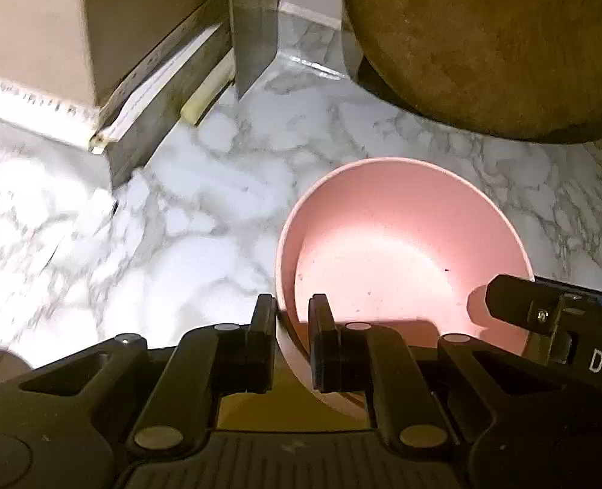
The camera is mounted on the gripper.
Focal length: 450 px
Q1. Depth check: is pixel column 188, row 73 in front of pixel column 341, row 381 from the camera's point of view?
A1. nope

Q2. I want to know how far pixel column 188, row 380 is from the camera. Give it in cm. Roughly is fine. Reply in plain English.
A2. In camera coordinates, pixel column 188, row 380 has a depth of 8 centimetres.

Q3. please estimate depth for pixel column 584, row 112
Give it in cm. Roughly is fine. Reply in plain English.
A3. The depth at pixel column 584, row 112 is 42 centimetres.

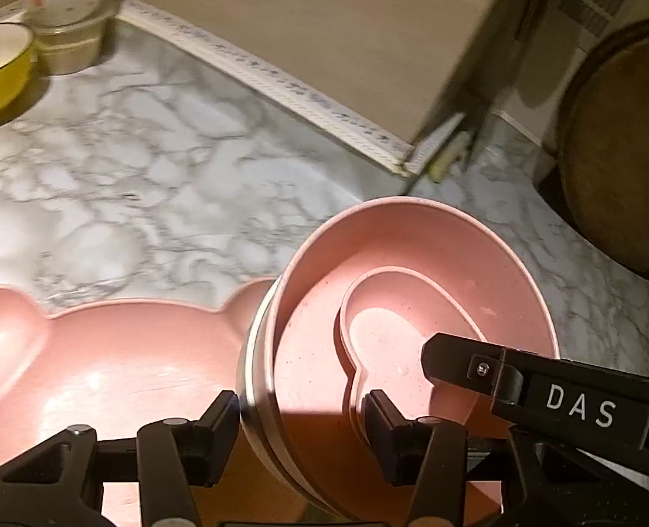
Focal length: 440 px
Q4. Depth check: is pixel column 528, row 317 in front of pixel column 176, row 116 from the camera's point of view?
A4. yep

Q5. I want to know how far pixel column 493, row 168 is from the camera. Give it in cm. Roughly is fine. Reply in plain English.
A5. In camera coordinates, pixel column 493, row 168 has a depth of 56 centimetres.

Q6. please estimate depth for pixel column 637, row 409
Give it in cm. Roughly is fine. Reply in plain English.
A6. The depth at pixel column 637, row 409 is 7 centimetres.

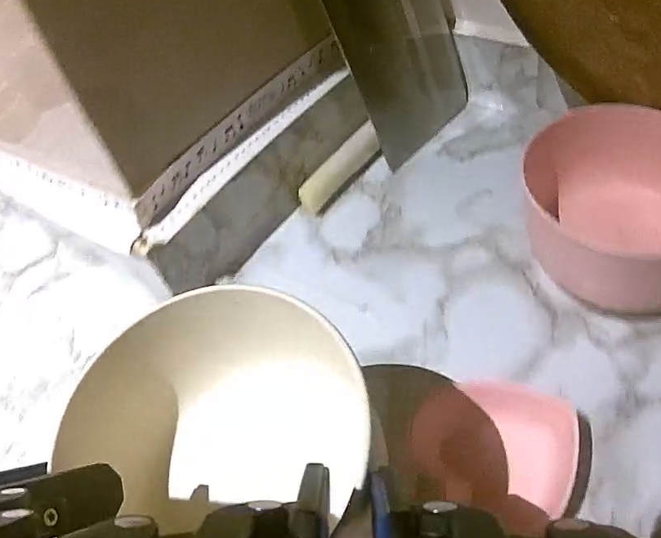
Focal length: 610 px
Q7. Depth check: is pixel column 437, row 302 in front of pixel column 249, row 373 from the camera's point of view?
A7. nope

Q8. I want to know how far pixel column 163, row 134 is from the camera. Give it in cm. Roughly is fine. Reply in plain English.
A8. In camera coordinates, pixel column 163, row 134 has a depth of 32 centimetres.

Q9. please estimate depth for pixel column 197, row 214
Give it in cm. Roughly is fine. Reply in plain English.
A9. The depth at pixel column 197, row 214 is 33 centimetres.

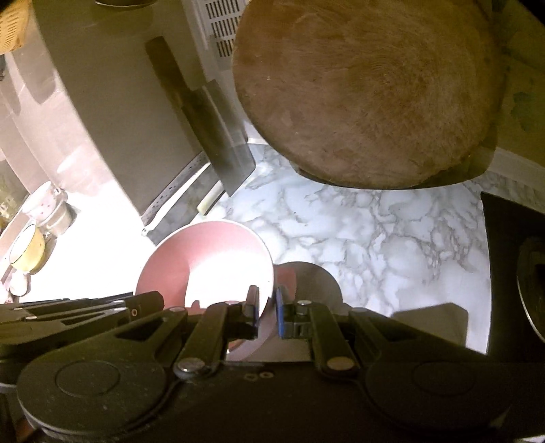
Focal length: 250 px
Q10. Depth check: is pixel column 439, row 136 in front of pixel column 187, row 257 from the camera's point of view?
A10. nope

Q11. I want to know how far pixel column 344, row 288 is from the camera. Give it in cm. Roughly is fine. Reply in plain English.
A11. In camera coordinates, pixel column 344, row 288 has a depth of 31 centimetres.

Q12. please estimate depth for pixel column 351, row 43
Give it in cm. Roughly is fine. Reply in plain English.
A12. The depth at pixel column 351, row 43 is 22 centimetres.

